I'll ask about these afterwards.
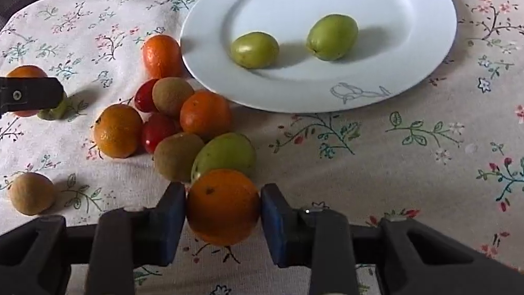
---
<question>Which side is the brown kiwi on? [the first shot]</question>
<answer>left</answer>
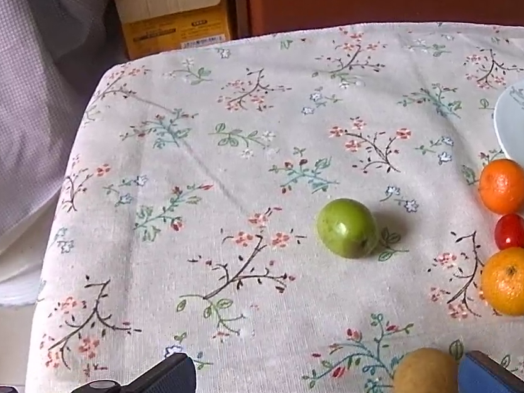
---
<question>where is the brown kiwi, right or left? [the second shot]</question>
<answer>right</answer>
